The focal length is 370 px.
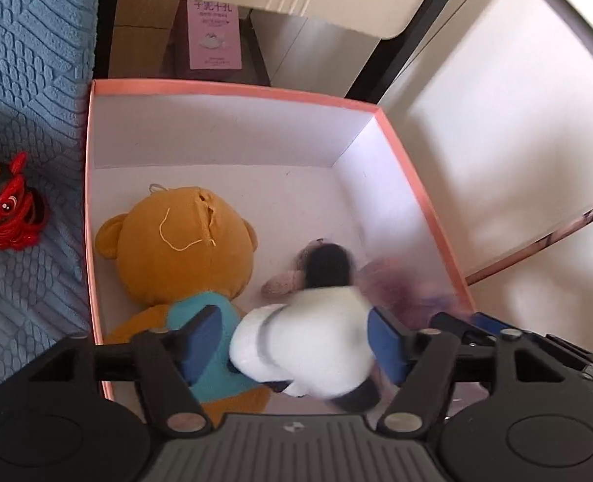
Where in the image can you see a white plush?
[311, 342]

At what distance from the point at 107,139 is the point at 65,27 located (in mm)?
119

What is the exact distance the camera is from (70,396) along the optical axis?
0.06 meters

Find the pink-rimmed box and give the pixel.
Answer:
(404, 175)

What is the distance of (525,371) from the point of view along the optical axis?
83 mm

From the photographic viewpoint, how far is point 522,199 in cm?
38.2

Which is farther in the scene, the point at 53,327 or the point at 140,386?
the point at 53,327

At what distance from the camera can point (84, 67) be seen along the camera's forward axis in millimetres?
233

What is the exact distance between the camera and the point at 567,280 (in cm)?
33.5

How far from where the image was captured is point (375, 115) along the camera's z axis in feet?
1.23

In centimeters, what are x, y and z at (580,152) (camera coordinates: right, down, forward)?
(31.2, -9.7, 31.4)

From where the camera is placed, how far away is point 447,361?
8.7cm

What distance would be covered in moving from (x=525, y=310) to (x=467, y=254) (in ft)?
0.35

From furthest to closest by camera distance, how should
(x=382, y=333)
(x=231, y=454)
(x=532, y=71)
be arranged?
(x=532, y=71)
(x=382, y=333)
(x=231, y=454)

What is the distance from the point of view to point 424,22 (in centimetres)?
33.9

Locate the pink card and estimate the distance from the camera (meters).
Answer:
(215,35), 0.825 meters

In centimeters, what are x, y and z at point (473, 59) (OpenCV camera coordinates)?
(23.8, -24.5, 41.8)

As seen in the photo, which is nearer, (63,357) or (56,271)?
(63,357)

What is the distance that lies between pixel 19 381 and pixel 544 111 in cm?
48.8

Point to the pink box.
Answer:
(242,89)

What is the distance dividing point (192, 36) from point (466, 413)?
962 millimetres

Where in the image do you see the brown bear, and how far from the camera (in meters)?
[179, 243], 0.248 meters
